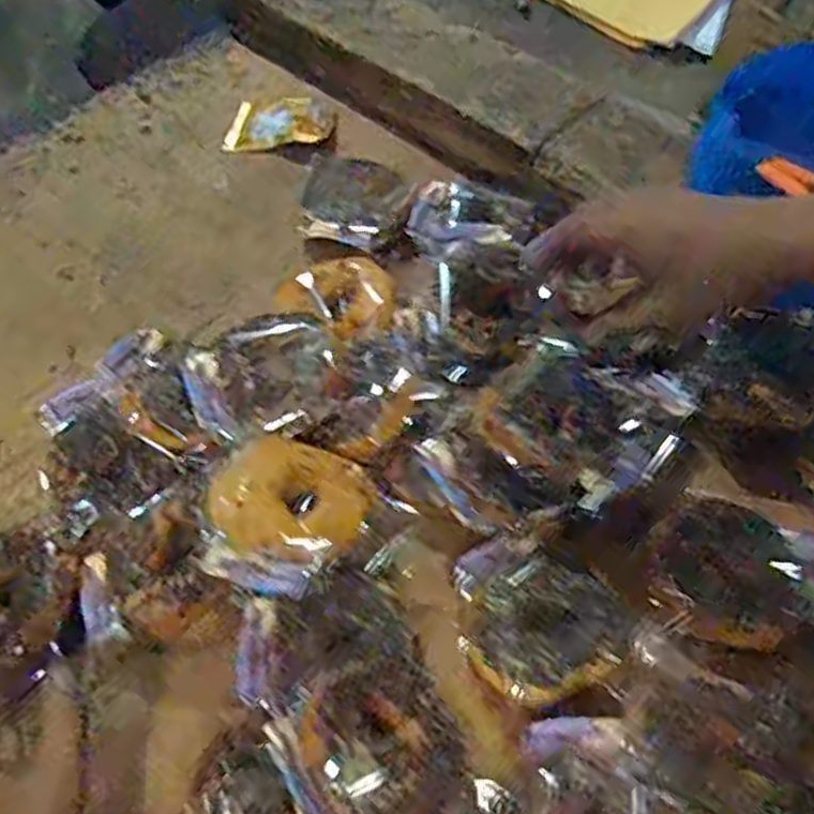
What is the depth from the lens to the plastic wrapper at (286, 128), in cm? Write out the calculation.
Opposite edges: (225, 134), (337, 122)
True size parallel to the image plane ≈ 10.5 cm
Apparent size = √((337 − 225)² + (134 − 122)²) = 113 px
Focal length ≈ 820 px
Depth = focal length × true size ÷ apparent size = 820 × 10.5 ÷ 113 = 76.2 cm
